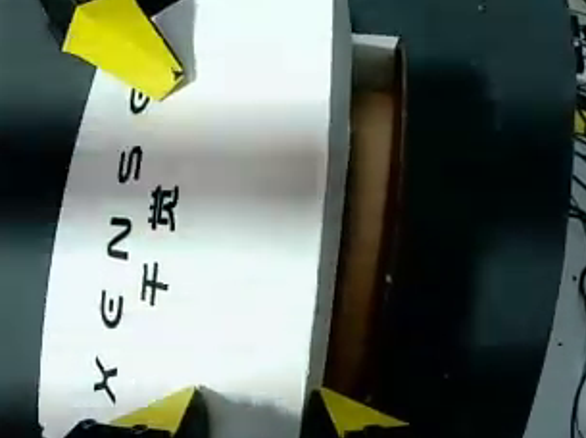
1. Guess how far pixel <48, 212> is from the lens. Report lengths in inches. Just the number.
8.4
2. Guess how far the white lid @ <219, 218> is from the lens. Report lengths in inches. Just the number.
4.6
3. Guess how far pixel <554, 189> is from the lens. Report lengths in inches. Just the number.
6.3
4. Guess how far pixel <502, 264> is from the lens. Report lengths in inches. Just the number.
6.2
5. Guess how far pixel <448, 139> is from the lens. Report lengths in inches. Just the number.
6.8
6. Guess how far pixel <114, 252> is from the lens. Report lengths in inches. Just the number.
5.6
